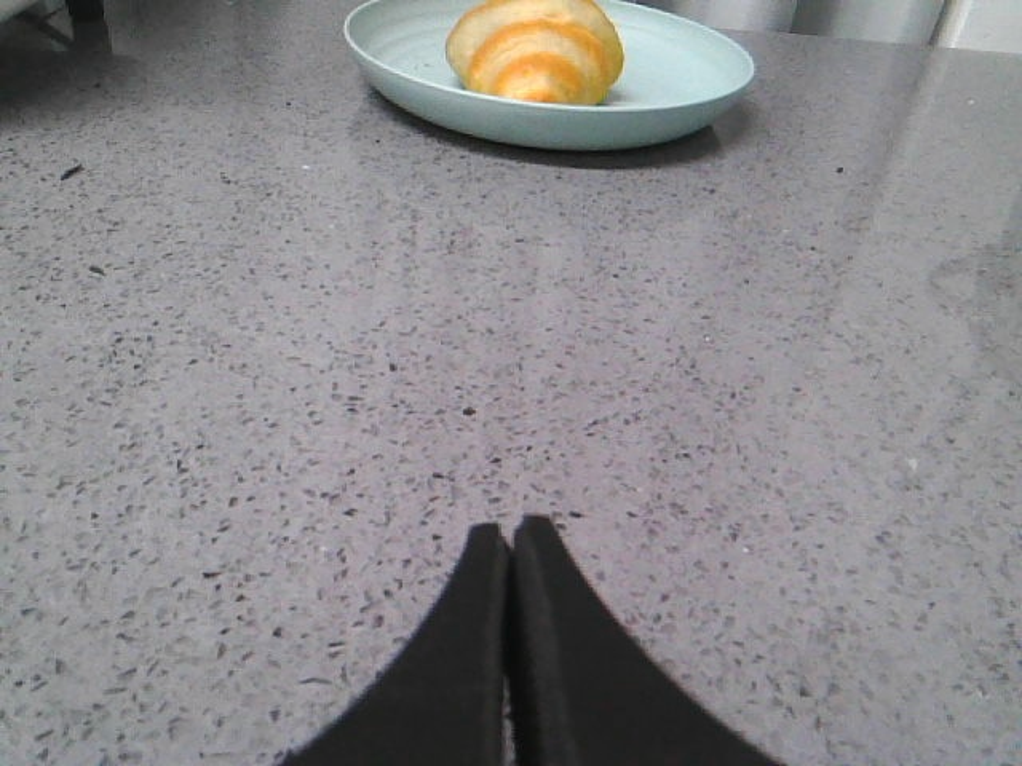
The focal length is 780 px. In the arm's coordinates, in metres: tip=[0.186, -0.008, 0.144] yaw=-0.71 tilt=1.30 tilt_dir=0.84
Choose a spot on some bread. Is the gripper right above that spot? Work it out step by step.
Bread: pixel (551, 51)
Spot straight below the gripper: (510, 726)
Offset right in the picture ≈ 0.020 m
Offset up in the picture ≈ 0.285 m
Picture right, in the arm's axes = (cos(yaw), sin(yaw)) = (cos(-0.71), sin(-0.71)) = (0.758, -0.652)
Picture up, in the arm's axes = (-sin(yaw), cos(yaw)) = (0.652, 0.758)
Move = offset right × picture right + offset up × picture up = 0.020 × (0.758, -0.652) + 0.285 × (0.652, 0.758) = (0.201, 0.203) m
Target = tip + move = (0.186, -0.008) + (0.201, 0.203) = (0.387, 0.195) m
Length of the move = √(0.201² + 0.203²) = 0.286 m
Lined up (within 0.02 m)? 0.286 ≥ 0.02, so no
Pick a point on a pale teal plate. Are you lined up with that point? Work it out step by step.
Pale teal plate: pixel (687, 72)
Spot straight below the gripper: (510, 726)
Offset right in the picture ≈ 0.100 m
Offset up in the picture ≈ 0.363 m
Picture right, in the arm's axes = (cos(yaw), sin(yaw)) = (cos(-0.71), sin(-0.71)) = (0.758, -0.652)
Picture up, in the arm's axes = (-sin(yaw), cos(yaw)) = (0.652, 0.758)
Move = offset right × picture right + offset up × picture up = 0.100 × (0.758, -0.652) + 0.363 × (0.652, 0.758) = (0.312, 0.210) m
Target = tip + move = (0.186, -0.008) + (0.312, 0.210) = (0.498, 0.202) m
Length of the move = √(0.312² + 0.210²) = 0.376 m
Lined up (within 0.02 m)? 0.376 ≥ 0.02, so no
